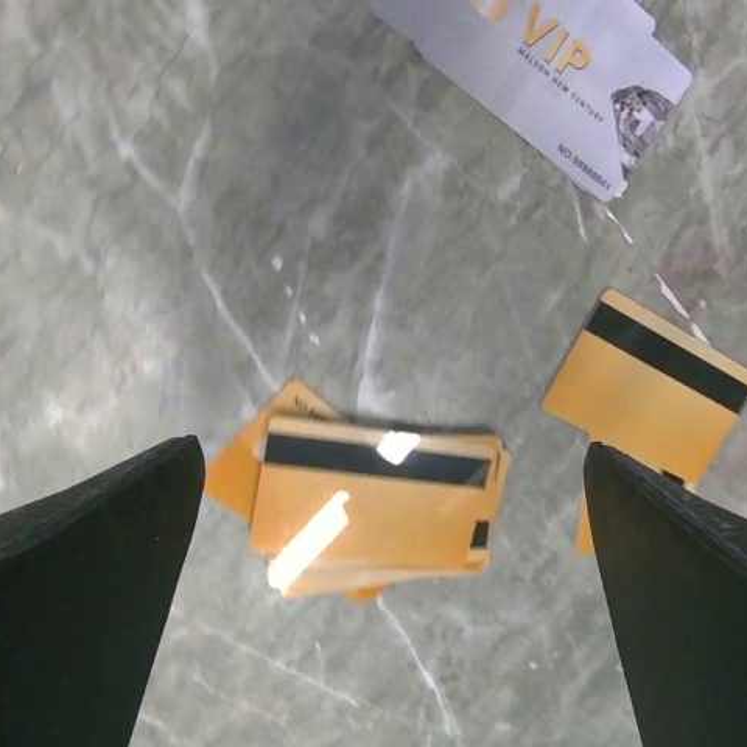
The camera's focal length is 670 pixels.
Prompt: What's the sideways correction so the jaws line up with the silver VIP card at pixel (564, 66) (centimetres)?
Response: Roughly 5.5 cm to the right for the silver VIP card at pixel (564, 66).

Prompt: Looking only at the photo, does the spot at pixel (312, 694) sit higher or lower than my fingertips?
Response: In the photo, the spot at pixel (312, 694) appears lower than the fingertips.

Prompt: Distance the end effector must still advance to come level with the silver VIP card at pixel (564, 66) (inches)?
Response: About 5.8 in along the axis.

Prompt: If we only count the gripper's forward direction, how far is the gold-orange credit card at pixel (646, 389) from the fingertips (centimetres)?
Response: I'd say 9.0 cm.

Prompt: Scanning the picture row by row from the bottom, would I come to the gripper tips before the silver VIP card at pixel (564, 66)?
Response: Yes.

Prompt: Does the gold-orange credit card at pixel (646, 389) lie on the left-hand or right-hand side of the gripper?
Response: Looks like right.

